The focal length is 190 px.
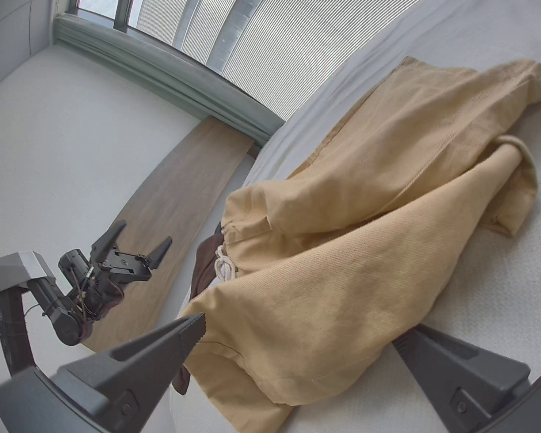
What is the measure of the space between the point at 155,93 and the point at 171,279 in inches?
53.52

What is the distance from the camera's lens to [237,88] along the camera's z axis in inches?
46.67

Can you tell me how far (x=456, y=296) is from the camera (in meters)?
0.061

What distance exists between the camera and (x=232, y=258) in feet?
0.739

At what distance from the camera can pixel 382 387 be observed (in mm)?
68

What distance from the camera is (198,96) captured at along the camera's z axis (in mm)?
1142

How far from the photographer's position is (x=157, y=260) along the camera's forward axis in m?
0.298

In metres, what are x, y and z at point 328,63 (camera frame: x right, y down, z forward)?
(0.309, -0.888, 0.883)

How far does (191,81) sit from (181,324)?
4.706ft

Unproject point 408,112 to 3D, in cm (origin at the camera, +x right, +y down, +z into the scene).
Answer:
(7.9, -6.2, 8.6)

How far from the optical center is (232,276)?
0.935 feet

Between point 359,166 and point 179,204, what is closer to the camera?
point 359,166

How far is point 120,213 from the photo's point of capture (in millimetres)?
799

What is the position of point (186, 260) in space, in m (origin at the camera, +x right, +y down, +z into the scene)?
(-0.407, 0.207, 0.870)

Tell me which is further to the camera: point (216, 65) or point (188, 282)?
point (216, 65)

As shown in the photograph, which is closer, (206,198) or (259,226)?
(259,226)

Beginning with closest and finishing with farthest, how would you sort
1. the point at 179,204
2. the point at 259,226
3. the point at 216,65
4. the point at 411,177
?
the point at 411,177 → the point at 259,226 → the point at 179,204 → the point at 216,65

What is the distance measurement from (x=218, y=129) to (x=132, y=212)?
0.794 m

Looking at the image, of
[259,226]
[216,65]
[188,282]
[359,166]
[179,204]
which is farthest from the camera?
[216,65]

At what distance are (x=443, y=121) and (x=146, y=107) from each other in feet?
5.330

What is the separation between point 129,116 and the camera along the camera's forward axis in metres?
1.043

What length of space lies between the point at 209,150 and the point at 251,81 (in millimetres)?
548

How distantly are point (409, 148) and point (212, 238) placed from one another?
518mm
